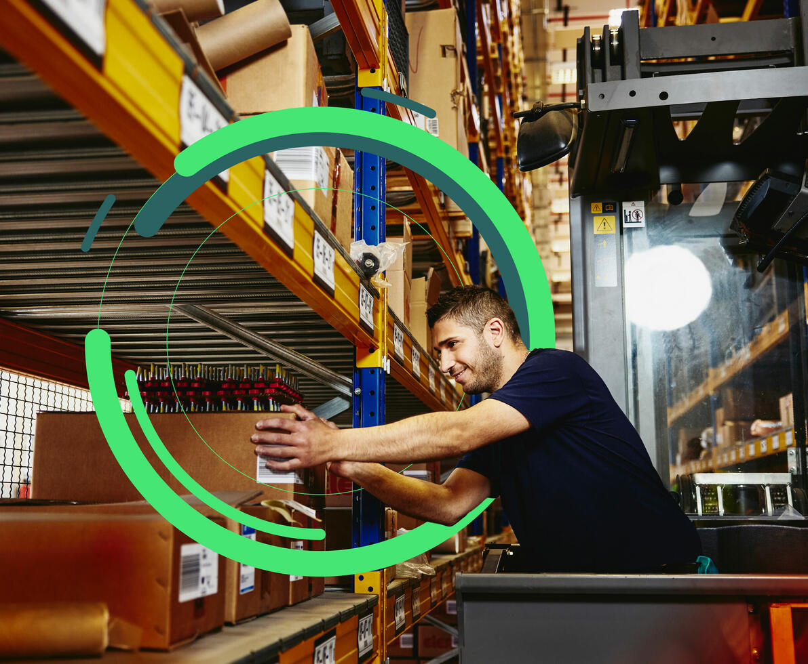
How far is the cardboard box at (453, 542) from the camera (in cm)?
485.5
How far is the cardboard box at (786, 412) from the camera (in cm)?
319.1
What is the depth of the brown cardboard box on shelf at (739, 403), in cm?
319.7
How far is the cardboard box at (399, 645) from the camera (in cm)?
559.4
